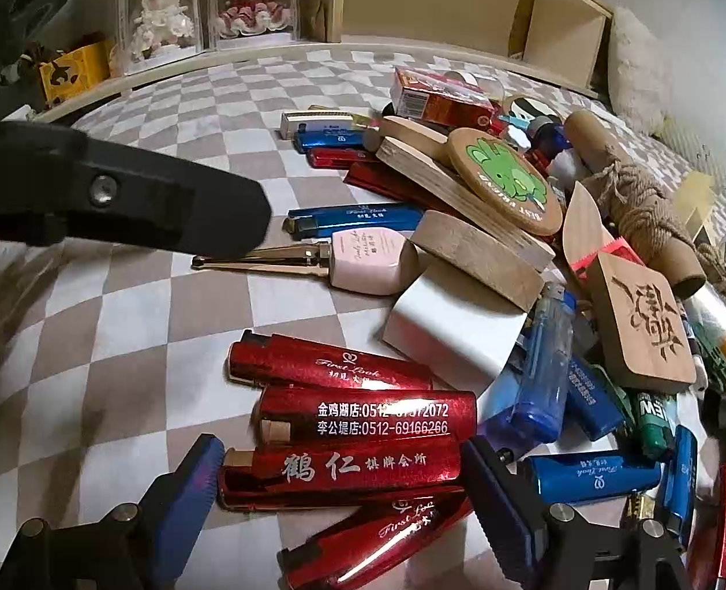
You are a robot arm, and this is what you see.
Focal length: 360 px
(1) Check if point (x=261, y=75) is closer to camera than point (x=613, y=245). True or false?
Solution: false
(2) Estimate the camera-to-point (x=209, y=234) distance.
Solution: 6.7 cm
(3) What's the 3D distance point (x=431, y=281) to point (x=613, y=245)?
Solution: 14.9 cm
